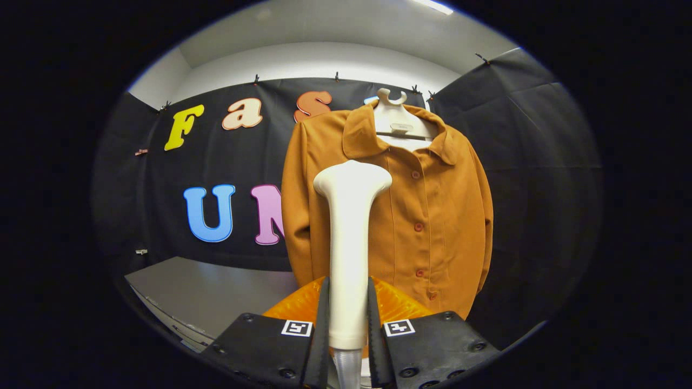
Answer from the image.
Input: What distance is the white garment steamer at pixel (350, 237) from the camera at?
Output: 5.3 inches.
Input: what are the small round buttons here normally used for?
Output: fastening clothing closed
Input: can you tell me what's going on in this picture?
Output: a gripper is holding a white handheld tool with a flared top in front of an orange-brown shirt on display, with colorful letters on a black backdrop behind it.
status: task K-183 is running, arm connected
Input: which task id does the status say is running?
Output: K-183
